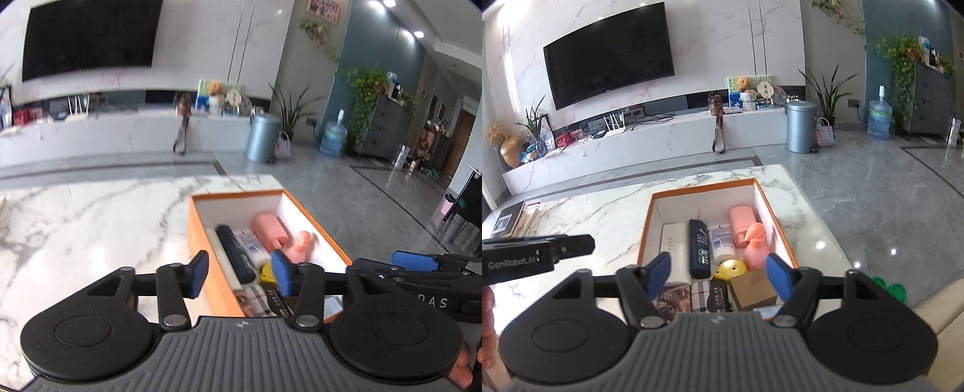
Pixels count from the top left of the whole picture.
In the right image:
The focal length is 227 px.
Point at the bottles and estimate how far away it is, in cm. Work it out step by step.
Location: (699, 253)
Endpoints: (687, 250), (710, 249)
Span in the image = √((710 − 687)² + (250 − 249)²) = 23 px
Real span ≈ 4.3 cm
Distance = focal length × real span ÷ span in the image = 227 × 4.3 ÷ 23 = 42.4 cm
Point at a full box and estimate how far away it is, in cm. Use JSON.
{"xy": [646, 229], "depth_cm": 36.6}
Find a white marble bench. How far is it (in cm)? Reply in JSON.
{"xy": [602, 211], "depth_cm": 62.2}
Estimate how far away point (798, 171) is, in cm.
149.1
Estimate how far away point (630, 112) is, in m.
1.841
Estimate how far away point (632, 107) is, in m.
1.842
